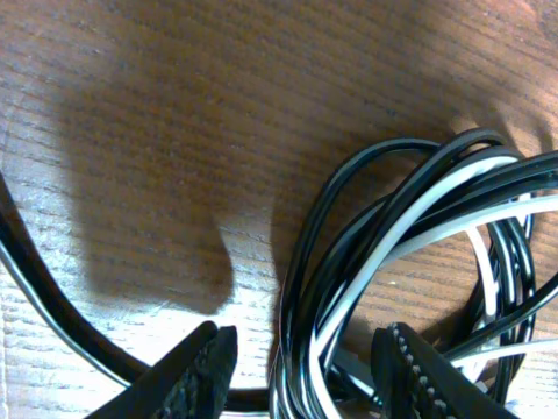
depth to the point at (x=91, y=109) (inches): 3.3
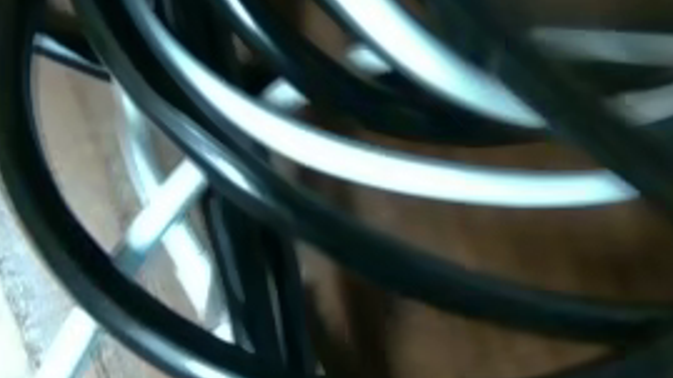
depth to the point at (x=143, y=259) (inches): 3.7
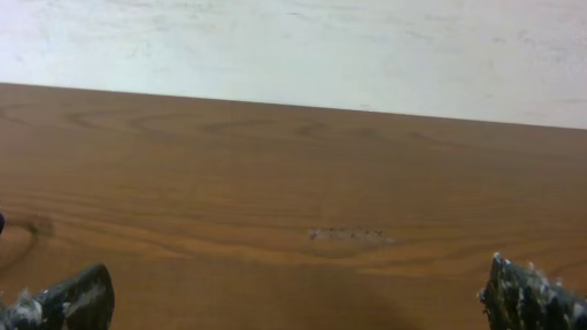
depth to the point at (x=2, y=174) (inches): 15.9
